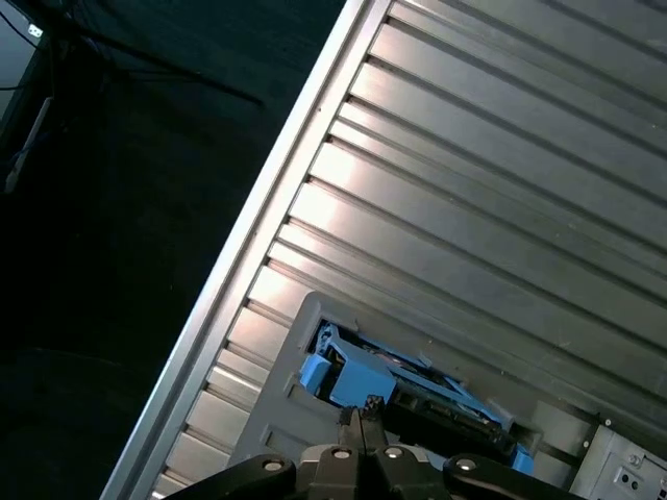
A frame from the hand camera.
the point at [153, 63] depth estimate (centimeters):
100
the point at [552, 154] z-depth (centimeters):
36
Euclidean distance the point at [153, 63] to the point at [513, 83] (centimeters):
93
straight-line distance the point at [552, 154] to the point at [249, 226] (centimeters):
27
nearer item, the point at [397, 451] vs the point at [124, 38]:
point at [397, 451]
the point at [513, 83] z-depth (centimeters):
36
